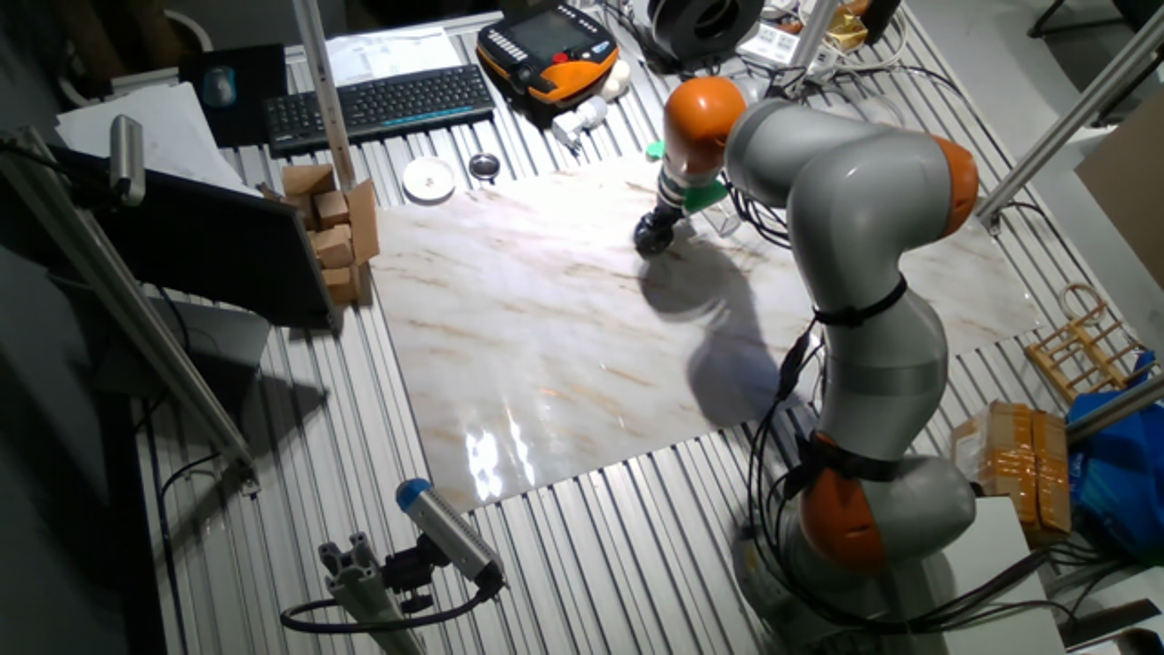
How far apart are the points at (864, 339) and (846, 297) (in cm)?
5.5
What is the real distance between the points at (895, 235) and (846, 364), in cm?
16.0
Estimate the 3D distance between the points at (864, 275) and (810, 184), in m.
0.112
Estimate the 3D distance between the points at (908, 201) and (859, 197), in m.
0.053
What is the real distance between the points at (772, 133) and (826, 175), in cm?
17.8
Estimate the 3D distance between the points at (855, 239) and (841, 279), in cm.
4.7
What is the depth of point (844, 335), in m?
0.929
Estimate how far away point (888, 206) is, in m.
0.853
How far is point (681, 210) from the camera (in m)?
1.452
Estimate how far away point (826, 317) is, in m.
0.940
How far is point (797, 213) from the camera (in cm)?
88.8
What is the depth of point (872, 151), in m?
0.871
